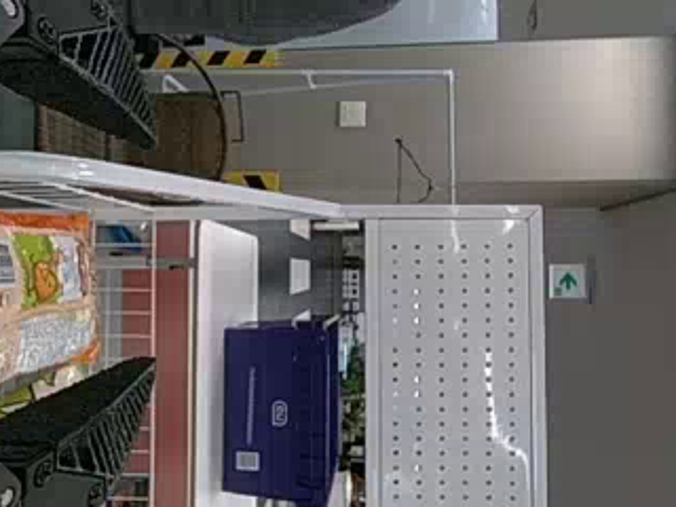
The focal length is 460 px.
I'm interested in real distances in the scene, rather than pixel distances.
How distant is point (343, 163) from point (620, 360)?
1.981 meters

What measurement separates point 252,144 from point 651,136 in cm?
187.6

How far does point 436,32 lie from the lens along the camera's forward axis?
8.715 ft

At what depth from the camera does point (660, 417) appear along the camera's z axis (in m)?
2.291

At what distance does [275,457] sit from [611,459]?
236.3 centimetres

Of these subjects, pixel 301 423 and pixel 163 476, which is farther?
pixel 163 476

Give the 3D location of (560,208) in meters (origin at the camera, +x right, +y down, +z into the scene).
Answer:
(1.411, -0.289, 2.900)

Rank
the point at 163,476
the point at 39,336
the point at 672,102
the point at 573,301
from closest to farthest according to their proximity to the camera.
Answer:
the point at 39,336 → the point at 163,476 → the point at 672,102 → the point at 573,301

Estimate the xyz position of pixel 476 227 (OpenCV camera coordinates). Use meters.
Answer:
(0.148, -0.028, 0.492)

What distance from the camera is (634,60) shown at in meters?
2.101

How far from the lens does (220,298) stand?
54.85 inches

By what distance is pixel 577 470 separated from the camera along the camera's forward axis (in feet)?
10.248

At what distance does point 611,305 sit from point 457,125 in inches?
61.05

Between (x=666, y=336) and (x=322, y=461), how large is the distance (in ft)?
6.271

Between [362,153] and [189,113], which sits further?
[362,153]

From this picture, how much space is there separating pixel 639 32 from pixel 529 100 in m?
1.160

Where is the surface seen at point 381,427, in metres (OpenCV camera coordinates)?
(0.047, 0.191, 0.501)

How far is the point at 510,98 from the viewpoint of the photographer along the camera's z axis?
2.150 metres

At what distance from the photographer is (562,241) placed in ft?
9.921

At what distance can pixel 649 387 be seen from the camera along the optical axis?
238.7 cm

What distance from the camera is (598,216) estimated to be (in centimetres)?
294.3

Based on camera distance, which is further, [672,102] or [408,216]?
[672,102]

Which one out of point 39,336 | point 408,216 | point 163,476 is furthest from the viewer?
point 163,476
